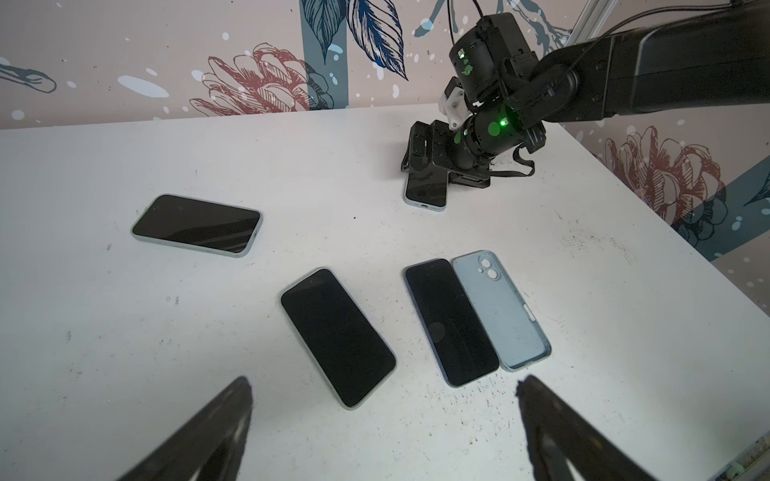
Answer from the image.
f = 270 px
you're the gripper. is the light blue phone case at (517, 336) less than 40 centimeters from your fingertips? Answer yes or no.
Answer: Yes.
